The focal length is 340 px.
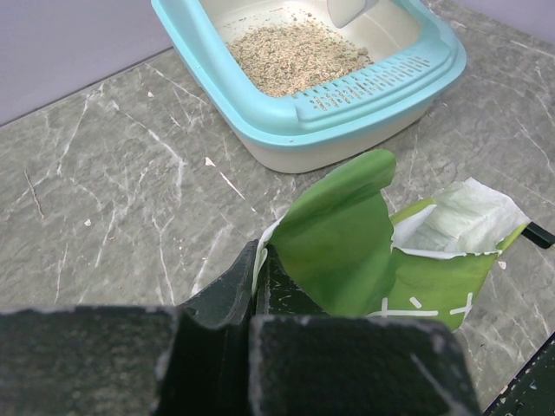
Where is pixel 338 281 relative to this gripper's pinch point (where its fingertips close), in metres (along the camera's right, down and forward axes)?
(0.036, 0.016, 0.013)

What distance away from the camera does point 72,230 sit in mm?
436

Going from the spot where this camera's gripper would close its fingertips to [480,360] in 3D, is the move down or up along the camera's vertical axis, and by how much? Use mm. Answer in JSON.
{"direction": "down", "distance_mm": 128}

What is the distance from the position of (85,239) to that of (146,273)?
10.2 cm

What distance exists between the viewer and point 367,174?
0.136m

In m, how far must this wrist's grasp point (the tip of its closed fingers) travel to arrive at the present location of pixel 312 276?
0.027

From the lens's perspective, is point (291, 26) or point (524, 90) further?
point (291, 26)

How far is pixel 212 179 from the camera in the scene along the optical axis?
46.6 centimetres

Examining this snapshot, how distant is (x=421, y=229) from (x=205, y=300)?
149mm

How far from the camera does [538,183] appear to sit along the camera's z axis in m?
0.429

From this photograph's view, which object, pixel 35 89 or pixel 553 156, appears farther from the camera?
pixel 35 89

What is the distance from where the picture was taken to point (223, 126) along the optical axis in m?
0.519

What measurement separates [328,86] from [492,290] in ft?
0.954

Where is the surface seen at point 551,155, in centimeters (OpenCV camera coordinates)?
(37.0, -7.4, 45.2)

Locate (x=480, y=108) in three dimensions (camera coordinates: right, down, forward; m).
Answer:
(0.308, -0.153, 0.507)

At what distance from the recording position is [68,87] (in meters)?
0.596

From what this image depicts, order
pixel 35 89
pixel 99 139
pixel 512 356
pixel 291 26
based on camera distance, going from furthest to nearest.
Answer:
pixel 291 26
pixel 35 89
pixel 99 139
pixel 512 356

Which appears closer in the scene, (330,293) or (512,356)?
(330,293)

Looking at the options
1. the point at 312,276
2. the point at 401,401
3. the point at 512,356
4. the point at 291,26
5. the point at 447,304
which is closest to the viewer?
the point at 401,401

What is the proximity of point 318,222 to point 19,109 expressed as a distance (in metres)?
0.650

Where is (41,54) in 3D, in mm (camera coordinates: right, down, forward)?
(-383, -254, 546)

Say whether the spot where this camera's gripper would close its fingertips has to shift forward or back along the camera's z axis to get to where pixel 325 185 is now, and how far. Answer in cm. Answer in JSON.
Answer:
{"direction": "back", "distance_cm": 1.9}

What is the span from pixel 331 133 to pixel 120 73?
451 millimetres

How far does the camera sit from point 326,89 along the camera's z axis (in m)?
0.398

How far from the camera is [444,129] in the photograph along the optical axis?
0.488 meters

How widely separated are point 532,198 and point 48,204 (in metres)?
0.631

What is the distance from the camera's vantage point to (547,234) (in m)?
0.381
